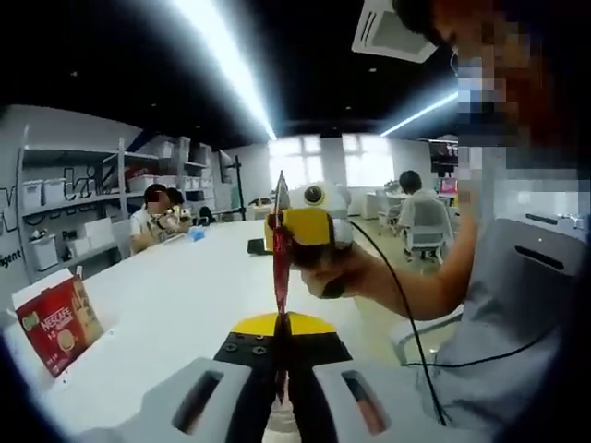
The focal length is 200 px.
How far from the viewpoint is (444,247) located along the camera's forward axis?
1.276 m

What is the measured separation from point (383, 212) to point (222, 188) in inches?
152.83

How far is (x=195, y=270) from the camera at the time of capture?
2.357 ft

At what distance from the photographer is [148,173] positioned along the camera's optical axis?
8.265ft

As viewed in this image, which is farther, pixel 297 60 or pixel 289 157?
pixel 289 157

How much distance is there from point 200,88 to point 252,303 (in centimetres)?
295.7

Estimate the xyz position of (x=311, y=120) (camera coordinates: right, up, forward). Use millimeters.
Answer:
(492, 2379, 4040)

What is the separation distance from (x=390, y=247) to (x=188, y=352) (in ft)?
9.677

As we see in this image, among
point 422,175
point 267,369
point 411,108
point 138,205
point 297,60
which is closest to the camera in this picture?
point 267,369

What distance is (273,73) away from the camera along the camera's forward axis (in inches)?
83.47

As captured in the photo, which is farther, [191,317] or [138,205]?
[138,205]

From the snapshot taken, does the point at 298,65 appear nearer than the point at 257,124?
Yes

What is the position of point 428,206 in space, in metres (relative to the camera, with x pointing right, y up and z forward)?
(1.192, 0.149, 1.366)

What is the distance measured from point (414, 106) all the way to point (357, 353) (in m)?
4.468

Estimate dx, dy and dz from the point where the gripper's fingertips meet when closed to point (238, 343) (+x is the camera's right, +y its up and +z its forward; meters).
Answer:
(-0.021, -0.004, -0.051)

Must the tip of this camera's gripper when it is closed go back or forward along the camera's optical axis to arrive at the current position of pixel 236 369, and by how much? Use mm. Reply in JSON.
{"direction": "back", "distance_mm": 70}

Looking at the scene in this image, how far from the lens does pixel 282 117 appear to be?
379.0 centimetres

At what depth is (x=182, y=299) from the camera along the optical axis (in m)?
0.493

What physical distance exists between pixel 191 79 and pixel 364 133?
4251 millimetres

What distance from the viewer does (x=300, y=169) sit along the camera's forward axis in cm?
477.5

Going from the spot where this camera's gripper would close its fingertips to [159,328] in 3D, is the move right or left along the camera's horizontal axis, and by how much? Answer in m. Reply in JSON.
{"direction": "left", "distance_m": 0.318}

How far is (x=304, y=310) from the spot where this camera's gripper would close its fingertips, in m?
0.342

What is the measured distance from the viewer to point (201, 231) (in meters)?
1.328

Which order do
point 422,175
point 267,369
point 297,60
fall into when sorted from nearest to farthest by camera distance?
1. point 267,369
2. point 297,60
3. point 422,175

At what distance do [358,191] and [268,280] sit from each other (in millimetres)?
4626

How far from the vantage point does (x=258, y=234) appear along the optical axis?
127.9 centimetres

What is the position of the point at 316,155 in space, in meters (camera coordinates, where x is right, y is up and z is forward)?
(0.657, 1.725, 4.709)
